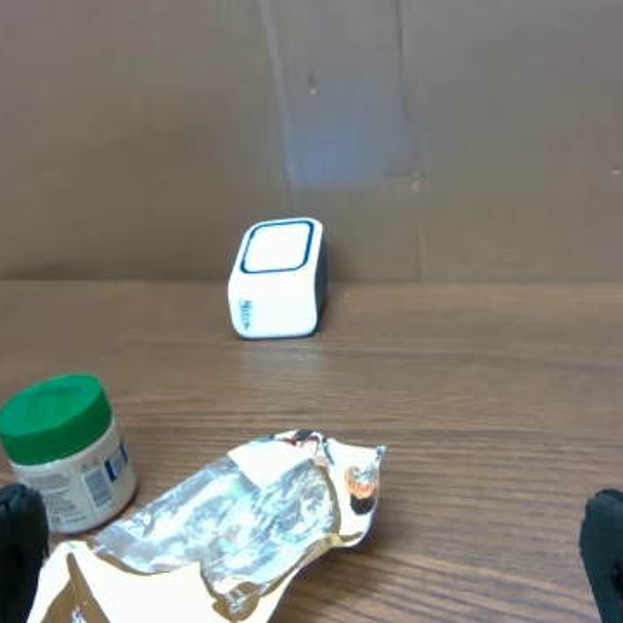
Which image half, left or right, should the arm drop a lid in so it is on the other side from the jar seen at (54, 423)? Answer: right
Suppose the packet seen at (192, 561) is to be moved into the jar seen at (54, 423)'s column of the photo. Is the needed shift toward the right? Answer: no
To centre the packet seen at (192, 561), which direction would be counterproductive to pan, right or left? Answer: right
